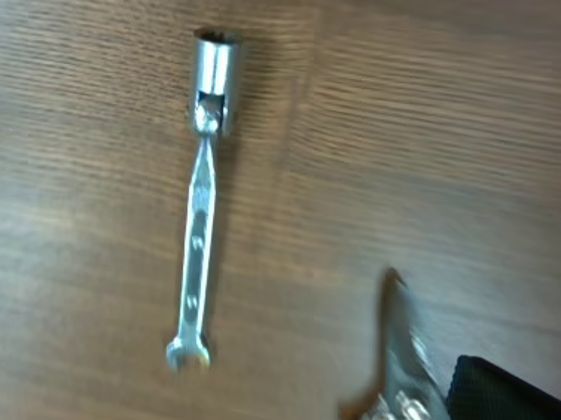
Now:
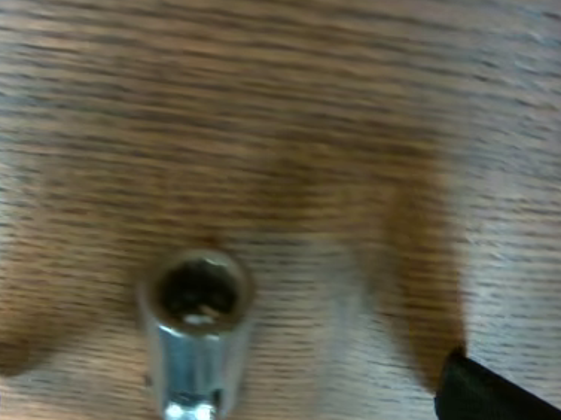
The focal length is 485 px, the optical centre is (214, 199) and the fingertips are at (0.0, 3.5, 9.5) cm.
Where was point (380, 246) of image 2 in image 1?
[312, 44]
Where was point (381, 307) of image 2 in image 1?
[317, 88]
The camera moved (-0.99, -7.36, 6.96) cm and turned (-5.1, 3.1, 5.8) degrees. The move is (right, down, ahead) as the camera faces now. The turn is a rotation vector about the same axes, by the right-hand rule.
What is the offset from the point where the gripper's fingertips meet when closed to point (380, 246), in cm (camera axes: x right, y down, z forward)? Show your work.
Match in image 1: (312, 44)
Lens distortion: small
Corrected for the turn = (312, 44) rotated by (5.1, -3.1, -5.8) degrees = (269, -12)
Shift in y = -12 - 246 = -258 px
Pixels from centre = -12 - 199 = -211 px
Depth = (focal length * move down - pixels from centre * move ahead) / shift = (485 * (-7.36) - (-211) * 6.96) / (-258) = (-3569.6 - (-1468.56)) / (-258) = -2101.04 / (-258) = 8.1 cm
Right of the camera = (x - centre x) * depth / focal length = (380 - 214) * 8.1 / 485 = 2.8 cm
Down from the camera = (y - centre y) * depth / focal length = (246 - 199) * 8.1 / 485 = 0.8 cm
Offset = (right, down, depth) - fingertips = (2.8, 0.8, 8.1) - (0.0, 3.5, 9.5) = (2.8, -2.7, -1.4) cm
If I closed now, would that point be between the fingertips? no
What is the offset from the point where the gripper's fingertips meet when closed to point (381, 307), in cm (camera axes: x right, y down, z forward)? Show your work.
Match in image 1: (317, 88)
Lens distortion: small
Corrected for the turn = (317, 88) rotated by (5.1, -3.1, -5.8) degrees = (278, 34)
Shift in y = 34 - 307 = -273 px
Pixels from centre = 34 - 199 = -165 px
Depth = (focal length * move down - pixels from centre * move ahead) / shift = (485 * (-7.36) - (-165) * 6.96) / (-273) = (-3569.6 - (-1148.4)) / (-273) = -2421.2 / (-273) = 8.9 cm
Right of the camera = (x - centre x) * depth / focal length = (381 - 214) * 8.9 / 485 = 3.1 cm
Down from the camera = (y - centre y) * depth / focal length = (307 - 199) * 8.9 / 485 = 2.0 cm
Offset = (right, down, depth) - fingertips = (3.1, 2.0, 8.9) - (0.0, 3.5, 9.5) = (3.1, -1.5, -0.6) cm
If I closed now, would that point be between the fingertips? maybe
